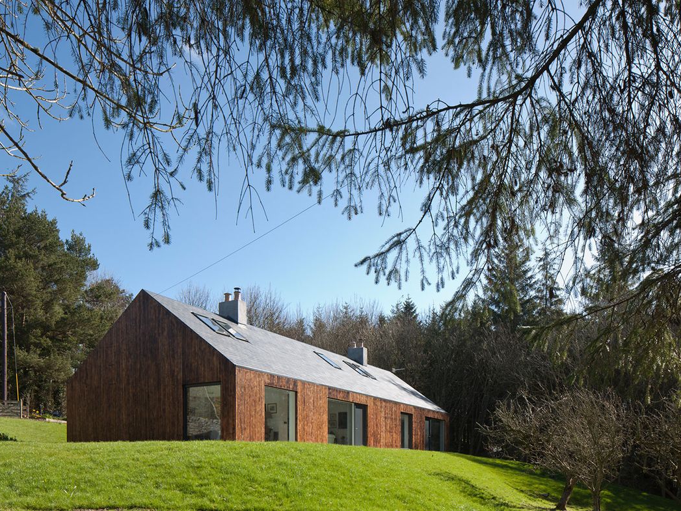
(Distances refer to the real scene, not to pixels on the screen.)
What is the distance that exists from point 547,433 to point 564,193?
454 inches

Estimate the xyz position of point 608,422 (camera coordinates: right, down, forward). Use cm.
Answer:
(554, 346, 1255)

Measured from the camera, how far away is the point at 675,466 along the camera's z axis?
1125 cm

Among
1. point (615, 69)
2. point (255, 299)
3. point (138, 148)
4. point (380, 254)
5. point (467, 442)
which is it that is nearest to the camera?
point (138, 148)

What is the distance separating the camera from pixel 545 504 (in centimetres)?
1496

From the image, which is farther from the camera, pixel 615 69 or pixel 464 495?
pixel 464 495

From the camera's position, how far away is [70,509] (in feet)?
28.6

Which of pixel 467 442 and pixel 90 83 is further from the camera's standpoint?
pixel 467 442

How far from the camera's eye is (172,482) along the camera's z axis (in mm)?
9922

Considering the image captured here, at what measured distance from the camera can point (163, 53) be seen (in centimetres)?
316

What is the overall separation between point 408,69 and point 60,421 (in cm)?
2333

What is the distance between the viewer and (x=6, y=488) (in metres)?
9.31

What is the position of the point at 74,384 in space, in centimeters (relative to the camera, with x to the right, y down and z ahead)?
(-679, 330, 1616)

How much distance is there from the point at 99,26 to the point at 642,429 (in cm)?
1438

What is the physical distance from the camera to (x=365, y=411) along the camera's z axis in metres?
18.0

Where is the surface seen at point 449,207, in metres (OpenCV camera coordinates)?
(0.79, -0.34, 4.45)

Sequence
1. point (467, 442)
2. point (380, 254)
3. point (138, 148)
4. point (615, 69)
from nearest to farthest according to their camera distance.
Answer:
point (138, 148)
point (615, 69)
point (380, 254)
point (467, 442)

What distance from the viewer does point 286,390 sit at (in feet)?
49.7

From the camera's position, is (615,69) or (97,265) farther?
(97,265)

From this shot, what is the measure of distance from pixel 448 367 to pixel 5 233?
19.6 meters

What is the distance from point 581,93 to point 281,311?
100 feet

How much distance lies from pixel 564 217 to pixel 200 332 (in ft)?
37.4

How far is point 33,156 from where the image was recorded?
3.04 metres
